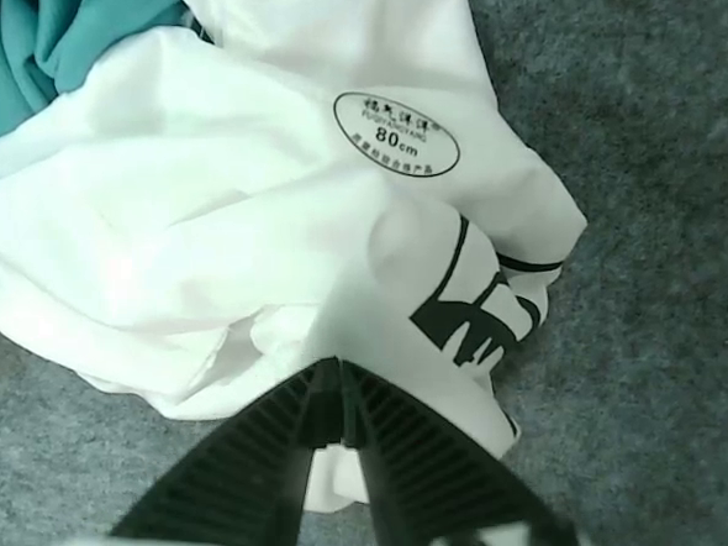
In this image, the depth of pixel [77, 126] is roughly 14.6 cm.
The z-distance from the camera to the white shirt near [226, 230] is 13.1 cm.
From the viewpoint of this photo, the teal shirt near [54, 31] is 13.7 cm away.
